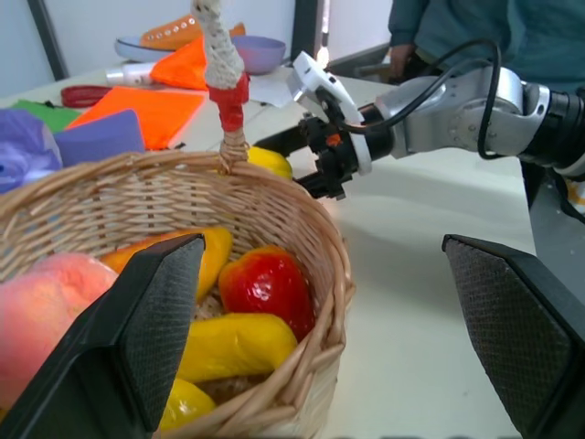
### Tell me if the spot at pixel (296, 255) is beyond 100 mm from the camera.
Yep.

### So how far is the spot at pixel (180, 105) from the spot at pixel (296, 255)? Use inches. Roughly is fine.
18 in.

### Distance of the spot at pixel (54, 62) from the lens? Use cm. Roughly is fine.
86 cm.

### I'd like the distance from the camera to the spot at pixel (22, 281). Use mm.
158 mm.

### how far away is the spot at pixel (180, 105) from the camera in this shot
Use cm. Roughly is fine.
59 cm.

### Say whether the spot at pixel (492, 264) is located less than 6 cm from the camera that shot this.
Nope.

